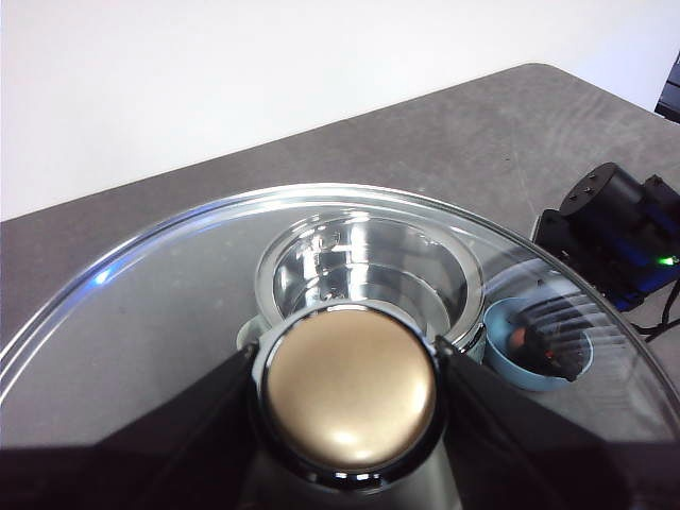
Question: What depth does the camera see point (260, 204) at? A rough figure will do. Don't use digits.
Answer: Two hundred nineteen millimetres.

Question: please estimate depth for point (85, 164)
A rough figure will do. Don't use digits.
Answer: Eight hundred eight millimetres.

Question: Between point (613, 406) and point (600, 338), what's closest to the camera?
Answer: Point (600, 338).

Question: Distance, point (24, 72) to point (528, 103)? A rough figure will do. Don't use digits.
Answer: Eight hundred ninety-nine millimetres.

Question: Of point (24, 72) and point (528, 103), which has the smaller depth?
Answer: Point (24, 72).

